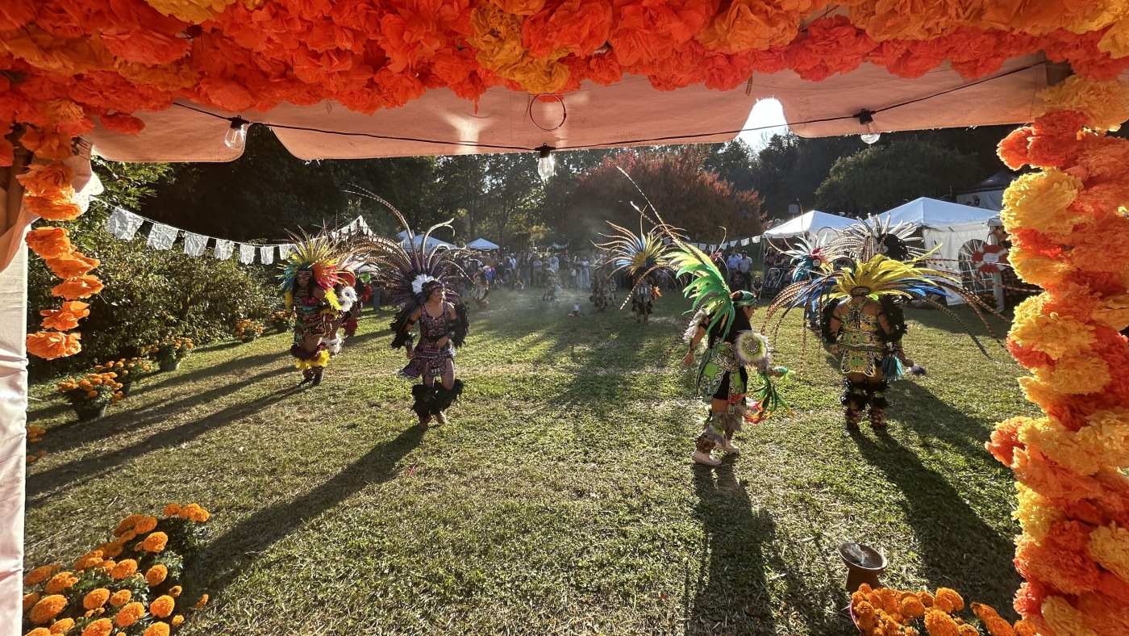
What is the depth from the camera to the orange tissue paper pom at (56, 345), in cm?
278.1
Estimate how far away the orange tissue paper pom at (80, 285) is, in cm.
278.9
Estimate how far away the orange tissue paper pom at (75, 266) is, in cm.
273.4
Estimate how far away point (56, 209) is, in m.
2.44
